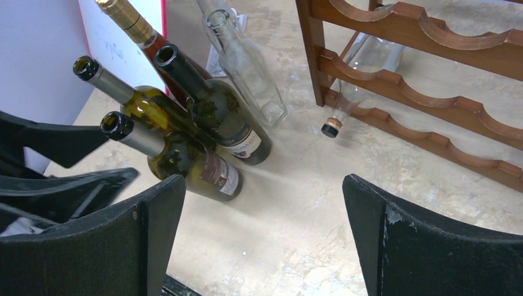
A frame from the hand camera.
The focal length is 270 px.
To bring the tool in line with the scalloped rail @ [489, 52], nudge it right.
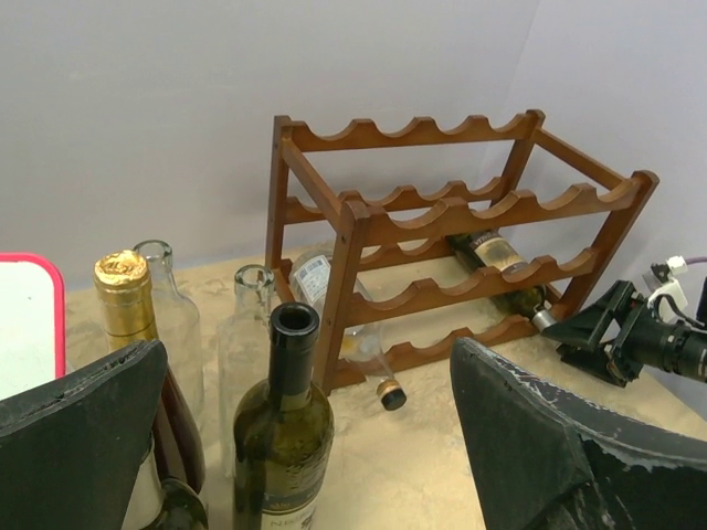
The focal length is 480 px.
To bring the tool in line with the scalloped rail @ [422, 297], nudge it right.
